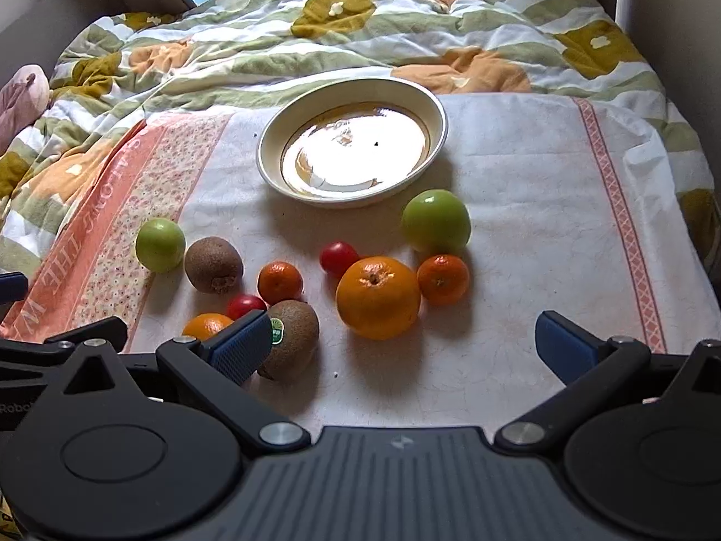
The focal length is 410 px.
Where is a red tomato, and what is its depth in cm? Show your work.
Pixel: (338, 254)
Opposite edges: (324, 270), (350, 245)
Apparent size = √((350 - 324)² + (270 - 245)²) = 36 px
True size ≈ 3.0 cm
Distance from the camera = focal length × true size / apparent size = 410 × 3.0 / 36 = 34.2 cm
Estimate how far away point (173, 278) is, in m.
0.361
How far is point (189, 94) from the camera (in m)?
0.943
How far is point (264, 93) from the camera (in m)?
0.889
